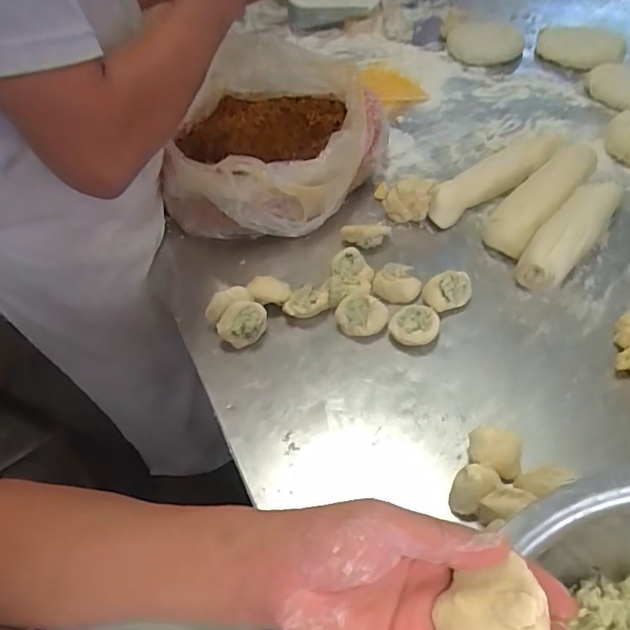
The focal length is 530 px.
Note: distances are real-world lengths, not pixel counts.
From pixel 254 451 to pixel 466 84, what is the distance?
29.09 inches

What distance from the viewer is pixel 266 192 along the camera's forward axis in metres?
0.637

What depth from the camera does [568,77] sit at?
0.860 metres

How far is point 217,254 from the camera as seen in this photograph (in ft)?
2.290

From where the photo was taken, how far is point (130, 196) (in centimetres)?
56.9

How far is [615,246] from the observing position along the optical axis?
618 mm

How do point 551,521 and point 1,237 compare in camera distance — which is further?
point 1,237

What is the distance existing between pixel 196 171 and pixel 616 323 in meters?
0.512

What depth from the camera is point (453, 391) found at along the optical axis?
0.525 m

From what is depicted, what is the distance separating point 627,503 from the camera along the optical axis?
34.1cm

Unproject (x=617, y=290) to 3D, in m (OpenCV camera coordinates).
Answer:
(0.333, -0.027, 0.578)

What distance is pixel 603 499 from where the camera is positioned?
1.119 feet

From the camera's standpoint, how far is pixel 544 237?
588 millimetres

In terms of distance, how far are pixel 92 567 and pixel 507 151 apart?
692mm

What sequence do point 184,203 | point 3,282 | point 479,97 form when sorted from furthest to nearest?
point 479,97
point 184,203
point 3,282

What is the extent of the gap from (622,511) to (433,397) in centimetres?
20.2

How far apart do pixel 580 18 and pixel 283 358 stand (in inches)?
36.17

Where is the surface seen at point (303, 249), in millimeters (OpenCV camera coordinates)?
(-15, -86, 685)

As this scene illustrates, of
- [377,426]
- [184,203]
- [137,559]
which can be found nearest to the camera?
[137,559]

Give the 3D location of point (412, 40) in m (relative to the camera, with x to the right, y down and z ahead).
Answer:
(0.205, -0.576, 1.102)

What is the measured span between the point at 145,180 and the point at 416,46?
0.762 meters

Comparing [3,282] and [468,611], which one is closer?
[468,611]

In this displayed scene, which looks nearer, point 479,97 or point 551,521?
point 551,521
